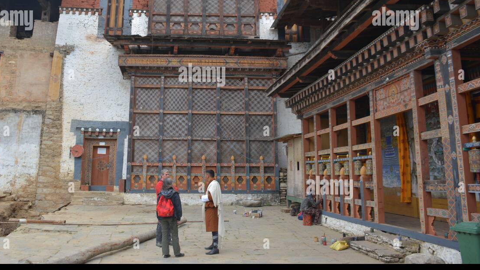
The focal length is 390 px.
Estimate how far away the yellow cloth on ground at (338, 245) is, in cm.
795.3
